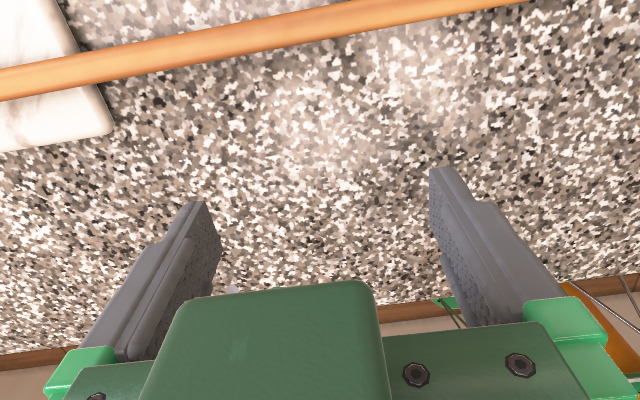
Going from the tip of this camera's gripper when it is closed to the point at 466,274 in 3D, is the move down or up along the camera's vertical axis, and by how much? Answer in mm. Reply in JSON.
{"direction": "down", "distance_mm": 19}

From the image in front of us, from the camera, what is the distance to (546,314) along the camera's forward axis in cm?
7.9

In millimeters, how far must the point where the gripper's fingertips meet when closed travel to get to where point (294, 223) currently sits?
184

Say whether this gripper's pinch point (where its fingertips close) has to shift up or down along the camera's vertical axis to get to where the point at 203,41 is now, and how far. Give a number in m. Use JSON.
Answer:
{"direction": "up", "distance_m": 0.108}

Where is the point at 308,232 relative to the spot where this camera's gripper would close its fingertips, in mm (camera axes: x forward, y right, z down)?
(187, -11, 26)

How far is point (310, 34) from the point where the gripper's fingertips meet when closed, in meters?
0.14

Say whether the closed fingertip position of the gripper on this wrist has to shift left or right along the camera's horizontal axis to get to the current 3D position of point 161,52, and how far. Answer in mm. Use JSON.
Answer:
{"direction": "left", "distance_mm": 103}

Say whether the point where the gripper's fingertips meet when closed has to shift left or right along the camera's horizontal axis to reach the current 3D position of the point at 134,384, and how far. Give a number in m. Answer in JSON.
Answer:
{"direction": "left", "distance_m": 0.036}

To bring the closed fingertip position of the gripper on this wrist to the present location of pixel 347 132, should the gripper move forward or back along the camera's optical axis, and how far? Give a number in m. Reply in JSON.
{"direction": "forward", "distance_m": 0.135}

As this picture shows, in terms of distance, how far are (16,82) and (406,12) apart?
261 mm

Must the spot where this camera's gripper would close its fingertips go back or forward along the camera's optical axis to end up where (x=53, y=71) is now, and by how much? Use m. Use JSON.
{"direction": "forward", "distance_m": 0.078}

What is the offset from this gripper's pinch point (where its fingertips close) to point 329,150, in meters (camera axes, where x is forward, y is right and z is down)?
(0.143, 0.008, -0.047)

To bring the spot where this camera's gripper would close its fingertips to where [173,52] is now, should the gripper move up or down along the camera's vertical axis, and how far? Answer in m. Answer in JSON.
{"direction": "up", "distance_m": 0.102}

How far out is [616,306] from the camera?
1.39m

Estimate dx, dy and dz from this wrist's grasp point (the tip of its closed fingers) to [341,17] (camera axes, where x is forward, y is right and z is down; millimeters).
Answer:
(73, 14, -123)

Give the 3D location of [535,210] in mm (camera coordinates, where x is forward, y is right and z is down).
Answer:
(337, 202, 10)

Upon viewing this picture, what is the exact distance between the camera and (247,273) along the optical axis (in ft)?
1.22

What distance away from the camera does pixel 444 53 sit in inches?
10.36

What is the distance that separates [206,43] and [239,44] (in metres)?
0.02

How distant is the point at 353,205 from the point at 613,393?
10.55 inches
